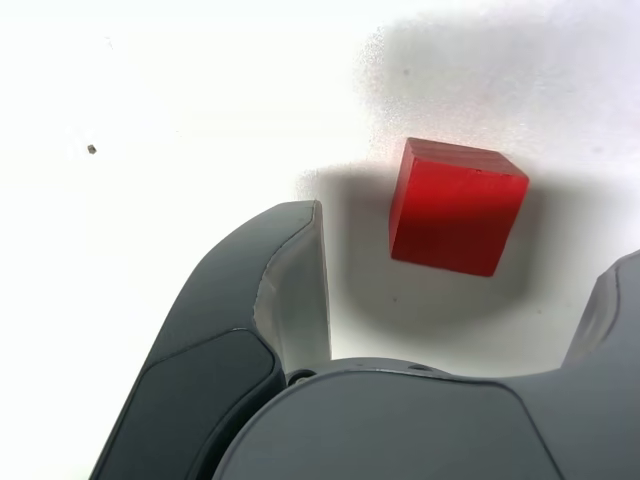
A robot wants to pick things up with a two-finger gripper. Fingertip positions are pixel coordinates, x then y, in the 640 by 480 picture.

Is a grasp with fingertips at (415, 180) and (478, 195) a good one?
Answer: No

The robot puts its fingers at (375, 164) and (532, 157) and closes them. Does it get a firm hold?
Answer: Yes

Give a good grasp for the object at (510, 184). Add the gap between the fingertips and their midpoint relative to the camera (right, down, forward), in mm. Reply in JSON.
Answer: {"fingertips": [[356, 172], [539, 204]], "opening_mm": 77, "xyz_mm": [55, -22, 165]}

